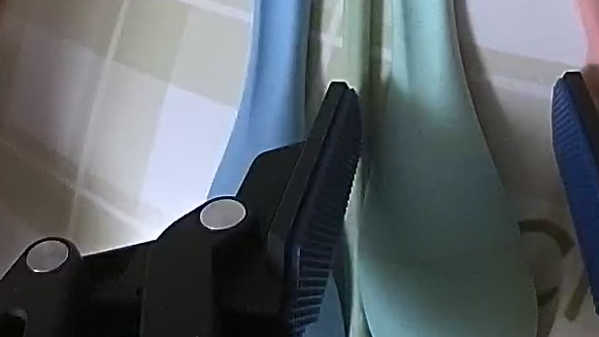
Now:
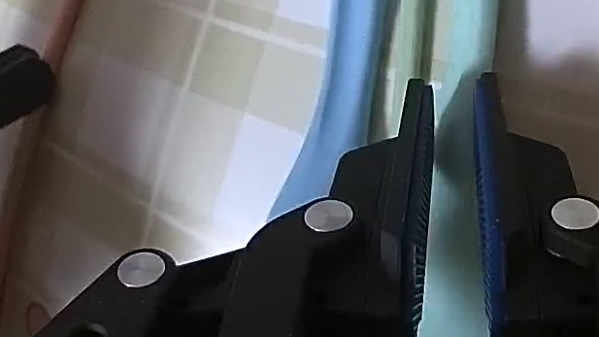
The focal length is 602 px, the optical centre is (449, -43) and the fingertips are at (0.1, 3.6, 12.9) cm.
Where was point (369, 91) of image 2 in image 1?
[300, 59]
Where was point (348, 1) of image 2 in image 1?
out of view
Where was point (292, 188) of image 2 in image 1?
[226, 168]
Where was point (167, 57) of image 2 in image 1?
[91, 25]
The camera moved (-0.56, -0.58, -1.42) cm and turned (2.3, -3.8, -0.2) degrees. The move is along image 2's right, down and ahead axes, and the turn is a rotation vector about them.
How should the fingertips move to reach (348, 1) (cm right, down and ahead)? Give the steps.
Match in image 1: out of view, so can't triangulate
Estimated depth ≈ 16.1 cm
Right of the camera = (x − centre x) × depth ÷ focal length = (348 − 449) × 16.1 ÷ 602 = -2.7 cm
Down from the camera = (y − centre y) × depth ÷ focal length = (1 − (-43)) × 16.1 ÷ 602 = 1.2 cm
From the fingertips = (right, down, depth) − fingertips = (-2.7, 1.2, 16.1) − (0.1, 3.6, 12.9) = (-2.8, -2.4, 3.2) cm
Is that point where the fingertips would close? no
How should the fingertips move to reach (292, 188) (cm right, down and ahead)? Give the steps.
Match in image 1: (226, 168)
Lens distortion: too large to triangulate
Estimated depth ≈ 14.9 cm
Right of the camera ≈ -4.2 cm
Down from the camera ≈ 6.2 cm
From the fingertips = (right, down, depth) − fingertips = (-4.2, 6.2, 14.9) − (0.1, 3.6, 12.9) = (-4.3, 2.6, 2.0) cm
Is that point where the fingertips would close? no
